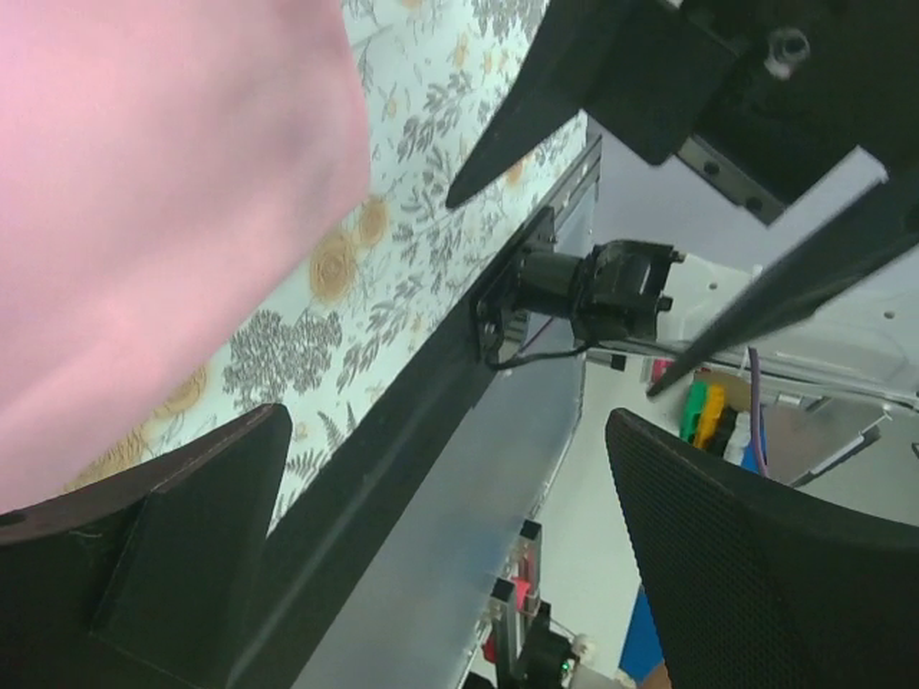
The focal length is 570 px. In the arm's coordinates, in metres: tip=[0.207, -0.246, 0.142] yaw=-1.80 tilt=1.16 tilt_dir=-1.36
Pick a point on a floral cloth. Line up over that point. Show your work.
Floral cloth: pixel (339, 329)
Spot straight below the gripper: (116, 326)
Offset right in the picture ≈ 0.124 m
Offset up in the picture ≈ -0.053 m
Picture right, in the arm's axes = (cos(yaw), sin(yaw)) = (cos(-1.80), sin(-1.80)) = (-0.227, -0.974)
Picture up, in the arm's axes = (-sin(yaw), cos(yaw)) = (0.974, -0.227)
Move = offset right × picture right + offset up × picture up = 0.124 × (-0.227, -0.974) + (-0.053) × (0.974, -0.227) = (-0.080, -0.109) m
Target = tip + move = (0.207, -0.246) + (-0.080, -0.109) = (0.127, -0.355) m
Distance to move = √((-0.080)² + (-0.109)²) = 0.135 m
Lined up before the move (within 0.02 m)? 0.135 ≥ 0.02, so no
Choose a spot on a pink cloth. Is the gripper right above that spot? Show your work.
Pink cloth: pixel (183, 137)
Spot straight below the gripper: (116, 326)
Offset right in the picture ≈ 0.042 m
Offset up in the picture ≈ 0.060 m
Picture right, in the arm's axes = (cos(yaw), sin(yaw)) = (cos(-1.80), sin(-1.80)) = (-0.227, -0.974)
Picture up, in the arm's axes = (-sin(yaw), cos(yaw)) = (0.974, -0.227)
Move = offset right × picture right + offset up × picture up = 0.042 × (-0.227, -0.974) + 0.060 × (0.974, -0.227) = (0.049, -0.055) m
Target = tip + move = (0.207, -0.246) + (0.049, -0.055) = (0.256, -0.301) m
Distance to move = √(0.049² + (-0.055)²) = 0.074 m
Lined up (within 0.02 m)? 0.074 ≥ 0.02, so no
